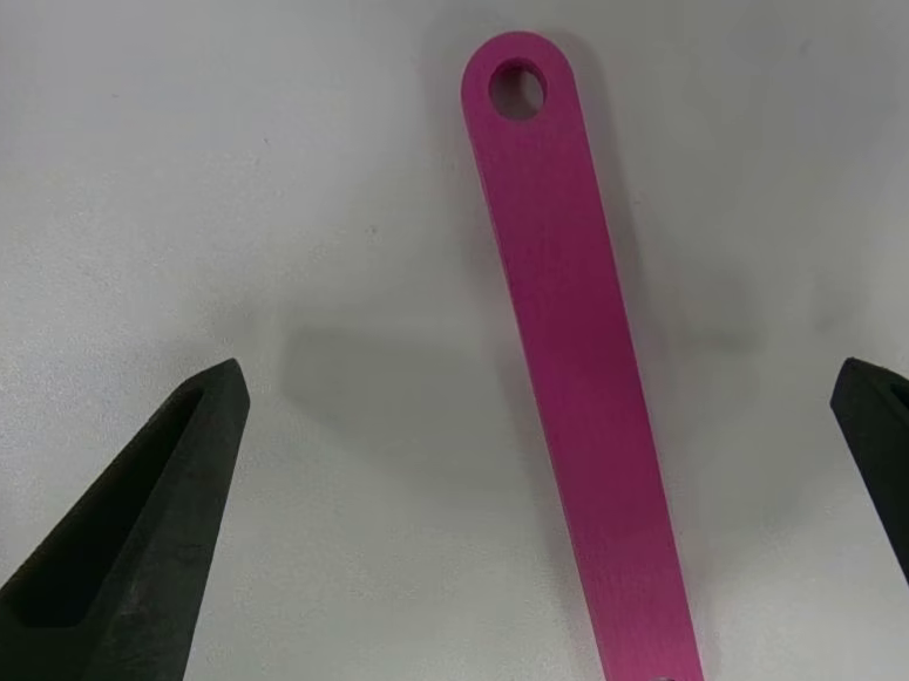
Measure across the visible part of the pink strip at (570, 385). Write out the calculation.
Real size ~ 1.8 cm
Edge pixels: (534, 394), (638, 371)
Apparent size = sqrt((638 - 534)**2 + (394 - 371)**2) = 107 px
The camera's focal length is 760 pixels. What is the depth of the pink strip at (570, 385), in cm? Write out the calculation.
Depth = focal length * real size / apparent size = 760 * 1.8 / 107 = 12.8 cm
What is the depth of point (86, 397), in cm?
13.4
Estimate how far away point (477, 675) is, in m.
0.15
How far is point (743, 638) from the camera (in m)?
0.15
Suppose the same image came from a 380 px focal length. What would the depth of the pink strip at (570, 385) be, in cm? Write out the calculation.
Depth = focal length * real size / apparent size = 380 * 1.8 / 107 = 6.4 cm
